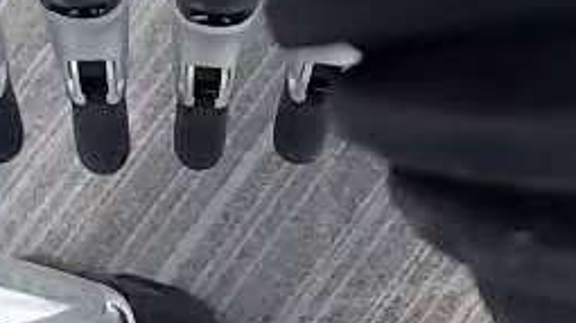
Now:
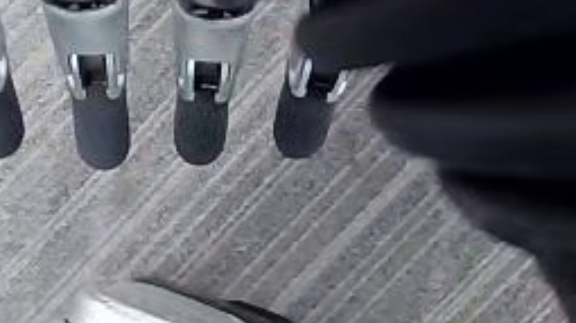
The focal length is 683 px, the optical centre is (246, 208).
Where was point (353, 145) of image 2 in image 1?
hidden
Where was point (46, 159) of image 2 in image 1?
out of view
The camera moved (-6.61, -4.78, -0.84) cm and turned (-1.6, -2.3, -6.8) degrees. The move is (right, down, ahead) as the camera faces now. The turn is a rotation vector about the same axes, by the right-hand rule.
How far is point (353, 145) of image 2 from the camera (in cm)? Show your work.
Match in image 1: hidden, so can't triangulate
Depth by eye ≈ 50.0 cm
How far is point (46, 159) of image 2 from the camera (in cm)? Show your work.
Match in image 1: out of view, so can't triangulate
Depth by eye ≈ 50.6 cm
